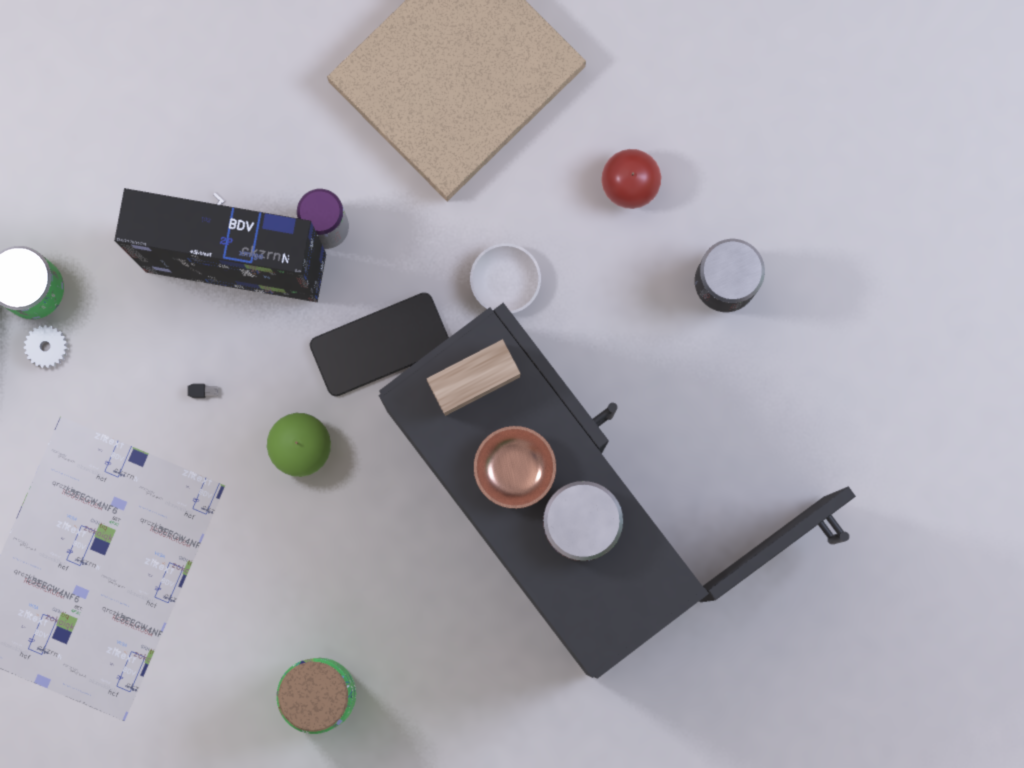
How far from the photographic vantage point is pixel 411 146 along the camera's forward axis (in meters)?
3.496

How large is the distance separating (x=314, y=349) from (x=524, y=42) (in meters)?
0.435

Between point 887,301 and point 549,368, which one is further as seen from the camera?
point 887,301

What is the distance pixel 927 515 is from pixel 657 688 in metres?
0.375

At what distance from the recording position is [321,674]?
10.997 ft

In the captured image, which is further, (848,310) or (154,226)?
(848,310)

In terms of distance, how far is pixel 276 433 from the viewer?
3.449 metres

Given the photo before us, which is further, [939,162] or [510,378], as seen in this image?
[939,162]

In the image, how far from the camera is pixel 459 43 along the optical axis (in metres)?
3.506

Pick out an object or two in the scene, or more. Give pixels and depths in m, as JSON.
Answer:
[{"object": "bowl", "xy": [514, 467], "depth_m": 3.244}, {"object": "box", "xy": [455, 81], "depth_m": 3.503}]

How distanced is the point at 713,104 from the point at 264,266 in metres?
0.626

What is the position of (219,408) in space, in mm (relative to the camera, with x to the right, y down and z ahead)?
(-343, 29, 3510)

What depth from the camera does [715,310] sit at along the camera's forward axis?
3.517 meters

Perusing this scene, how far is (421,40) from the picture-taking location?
350.7 cm

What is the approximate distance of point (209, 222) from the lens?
323.7 centimetres

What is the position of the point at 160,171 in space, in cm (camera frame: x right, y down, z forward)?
(-41.4, -25.0, 353.3)

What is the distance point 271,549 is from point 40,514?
27.3 cm

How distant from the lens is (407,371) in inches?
128.19
